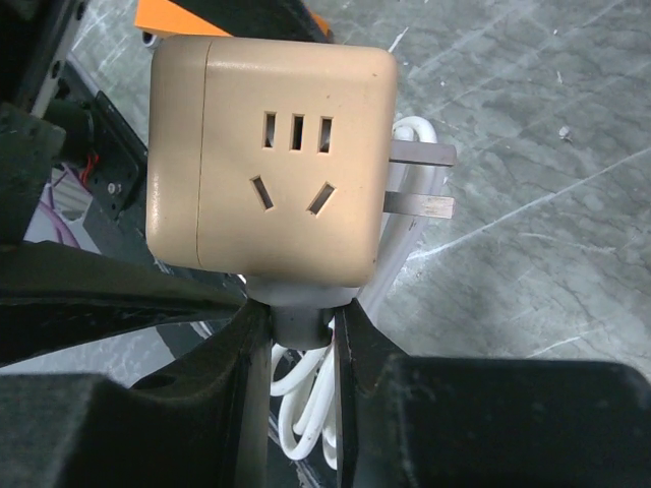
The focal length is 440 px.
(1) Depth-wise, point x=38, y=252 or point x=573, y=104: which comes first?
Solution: point x=38, y=252
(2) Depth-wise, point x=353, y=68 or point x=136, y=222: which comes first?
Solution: point x=353, y=68
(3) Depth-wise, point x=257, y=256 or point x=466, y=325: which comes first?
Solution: point x=257, y=256
